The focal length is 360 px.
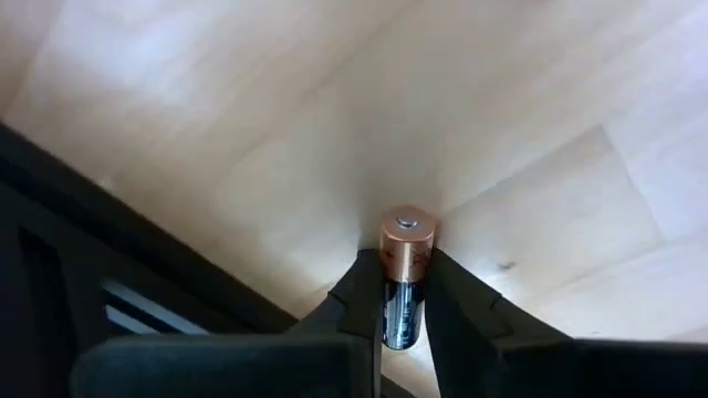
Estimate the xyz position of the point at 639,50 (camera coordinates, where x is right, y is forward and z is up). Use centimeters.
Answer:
(5.6, 7.0, 3.0)

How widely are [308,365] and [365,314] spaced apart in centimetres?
3.2

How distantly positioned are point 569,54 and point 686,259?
0.256ft

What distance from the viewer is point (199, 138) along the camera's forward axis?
88 mm

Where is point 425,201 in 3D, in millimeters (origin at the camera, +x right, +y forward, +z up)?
(18, 96, 0)

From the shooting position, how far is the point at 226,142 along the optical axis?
8.8 centimetres

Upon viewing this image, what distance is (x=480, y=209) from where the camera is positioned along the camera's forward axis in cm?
9.7

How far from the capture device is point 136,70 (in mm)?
78

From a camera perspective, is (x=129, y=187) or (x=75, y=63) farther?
(x=129, y=187)

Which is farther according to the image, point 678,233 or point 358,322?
point 678,233

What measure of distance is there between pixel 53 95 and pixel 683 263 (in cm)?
17.4

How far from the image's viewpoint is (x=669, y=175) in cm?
8.7

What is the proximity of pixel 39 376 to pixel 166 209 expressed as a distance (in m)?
0.05

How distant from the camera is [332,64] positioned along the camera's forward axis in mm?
75

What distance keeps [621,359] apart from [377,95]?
0.06 m

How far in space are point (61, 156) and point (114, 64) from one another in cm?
3.5

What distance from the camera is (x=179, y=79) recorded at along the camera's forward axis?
0.259 ft

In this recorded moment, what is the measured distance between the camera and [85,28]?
7.3cm

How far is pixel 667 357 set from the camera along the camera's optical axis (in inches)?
1.36

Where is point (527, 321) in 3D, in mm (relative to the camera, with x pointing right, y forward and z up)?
(30, 63, -21)

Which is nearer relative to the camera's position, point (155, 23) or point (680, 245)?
point (155, 23)
